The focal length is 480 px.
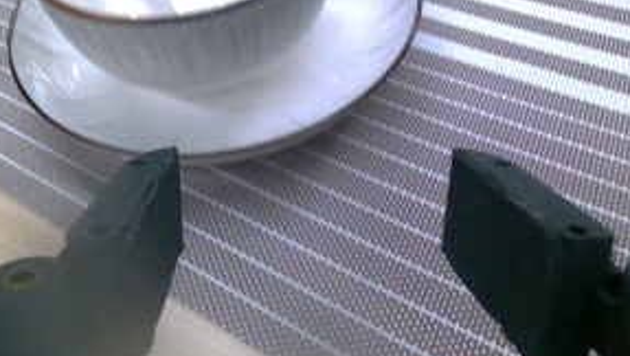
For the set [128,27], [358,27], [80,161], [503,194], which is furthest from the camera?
[358,27]

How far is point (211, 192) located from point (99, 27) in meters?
0.08

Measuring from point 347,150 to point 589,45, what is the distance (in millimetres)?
126

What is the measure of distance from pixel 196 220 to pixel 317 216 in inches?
1.81

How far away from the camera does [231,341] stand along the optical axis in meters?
0.16

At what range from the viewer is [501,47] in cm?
22.6

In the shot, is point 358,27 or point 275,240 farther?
point 358,27

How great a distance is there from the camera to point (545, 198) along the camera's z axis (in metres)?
0.08

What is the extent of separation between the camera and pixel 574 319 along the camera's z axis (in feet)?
0.23

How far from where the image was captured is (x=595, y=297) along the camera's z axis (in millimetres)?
69

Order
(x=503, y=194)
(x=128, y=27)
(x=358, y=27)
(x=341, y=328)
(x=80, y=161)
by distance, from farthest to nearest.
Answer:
(x=358, y=27) → (x=80, y=161) → (x=341, y=328) → (x=128, y=27) → (x=503, y=194)

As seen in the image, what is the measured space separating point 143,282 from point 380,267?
0.386 feet

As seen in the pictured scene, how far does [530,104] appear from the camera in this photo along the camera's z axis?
208 millimetres

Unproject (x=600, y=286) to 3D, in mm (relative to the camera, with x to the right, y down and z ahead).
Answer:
(38, 15, 69)

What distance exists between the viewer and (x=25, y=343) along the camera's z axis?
1.71 inches

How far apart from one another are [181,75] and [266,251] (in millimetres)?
69

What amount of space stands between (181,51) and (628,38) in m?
0.20

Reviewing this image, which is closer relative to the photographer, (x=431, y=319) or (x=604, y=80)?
(x=431, y=319)

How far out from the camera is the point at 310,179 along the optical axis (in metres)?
0.19

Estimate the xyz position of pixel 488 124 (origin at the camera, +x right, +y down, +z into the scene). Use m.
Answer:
(0.071, -0.022, 0.203)

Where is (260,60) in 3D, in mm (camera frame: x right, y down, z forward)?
(-19, -40, 161)

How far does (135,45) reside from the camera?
0.14 metres
